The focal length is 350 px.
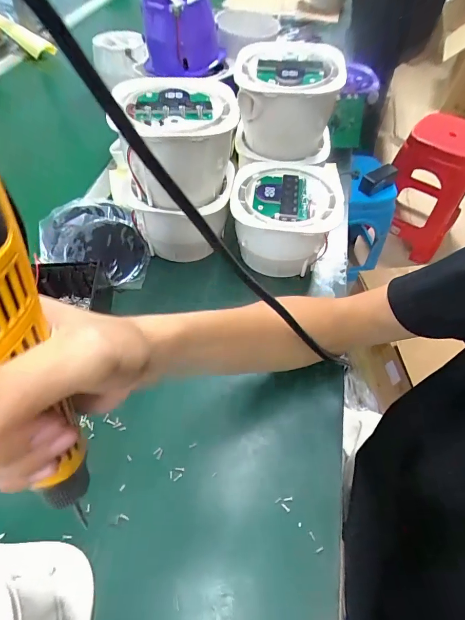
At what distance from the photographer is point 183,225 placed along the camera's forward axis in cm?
43.3

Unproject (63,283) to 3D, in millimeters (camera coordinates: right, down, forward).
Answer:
(-194, -31, 404)

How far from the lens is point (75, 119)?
3.355 feet

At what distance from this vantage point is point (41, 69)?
898 mm

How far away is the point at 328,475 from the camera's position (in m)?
0.377

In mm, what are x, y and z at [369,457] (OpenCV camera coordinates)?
(178, 192, 456)

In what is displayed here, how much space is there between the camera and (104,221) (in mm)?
499

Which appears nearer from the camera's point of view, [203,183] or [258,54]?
[203,183]

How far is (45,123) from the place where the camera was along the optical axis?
1.014 m

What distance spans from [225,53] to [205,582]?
0.838m

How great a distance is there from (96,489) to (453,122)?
5.715ft

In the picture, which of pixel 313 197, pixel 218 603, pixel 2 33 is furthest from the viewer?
pixel 2 33

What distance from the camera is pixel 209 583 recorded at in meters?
0.342

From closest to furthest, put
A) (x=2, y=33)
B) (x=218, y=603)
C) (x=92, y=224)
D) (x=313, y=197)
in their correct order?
(x=218, y=603) < (x=313, y=197) < (x=92, y=224) < (x=2, y=33)

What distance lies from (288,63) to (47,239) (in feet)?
1.324

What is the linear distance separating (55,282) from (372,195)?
3.482 ft

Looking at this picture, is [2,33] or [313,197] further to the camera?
[2,33]

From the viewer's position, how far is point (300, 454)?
379mm

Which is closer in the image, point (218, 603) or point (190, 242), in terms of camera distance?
point (218, 603)

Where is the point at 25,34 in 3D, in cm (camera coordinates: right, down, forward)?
(-48.7, -64.7, 82.3)

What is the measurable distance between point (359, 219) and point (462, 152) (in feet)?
1.787

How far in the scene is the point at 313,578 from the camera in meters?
0.358

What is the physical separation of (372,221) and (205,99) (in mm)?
961
